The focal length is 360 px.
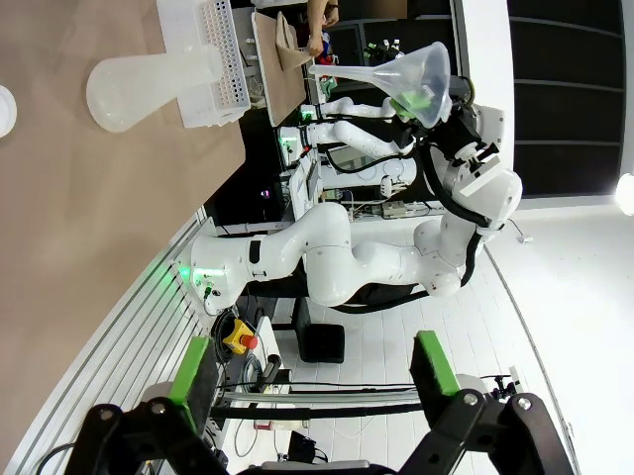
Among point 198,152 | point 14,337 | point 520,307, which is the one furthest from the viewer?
point 520,307

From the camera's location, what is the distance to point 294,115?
2.363 metres

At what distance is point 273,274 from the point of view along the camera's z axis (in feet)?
2.778

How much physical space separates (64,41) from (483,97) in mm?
4554

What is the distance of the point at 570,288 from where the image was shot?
3074 mm

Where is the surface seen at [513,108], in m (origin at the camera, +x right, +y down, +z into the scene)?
(2.520, -1.724, 3.854)

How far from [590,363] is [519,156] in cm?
305.9

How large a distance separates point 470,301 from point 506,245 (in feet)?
3.735

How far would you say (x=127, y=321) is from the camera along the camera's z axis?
1.974 feet

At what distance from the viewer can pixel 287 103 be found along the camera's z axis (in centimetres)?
195.7

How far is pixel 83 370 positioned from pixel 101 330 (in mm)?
83

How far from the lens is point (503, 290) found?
129.09 inches

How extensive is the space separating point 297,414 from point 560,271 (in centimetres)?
387.2

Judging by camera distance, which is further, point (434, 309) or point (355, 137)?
point (434, 309)

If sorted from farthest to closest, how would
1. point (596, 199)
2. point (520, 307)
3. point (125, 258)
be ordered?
point (596, 199) > point (520, 307) > point (125, 258)

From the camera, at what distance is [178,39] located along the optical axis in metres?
0.526

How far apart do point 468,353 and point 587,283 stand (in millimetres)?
1754

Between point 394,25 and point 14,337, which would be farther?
point 394,25

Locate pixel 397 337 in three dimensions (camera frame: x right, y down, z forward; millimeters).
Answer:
(728, 836, 3049)

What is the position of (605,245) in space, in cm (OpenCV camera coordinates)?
(367.7, 2.8, 348.0)

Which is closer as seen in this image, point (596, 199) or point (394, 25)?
point (394, 25)

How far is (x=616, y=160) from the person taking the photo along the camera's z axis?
4.111m

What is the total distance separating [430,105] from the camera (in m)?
0.357
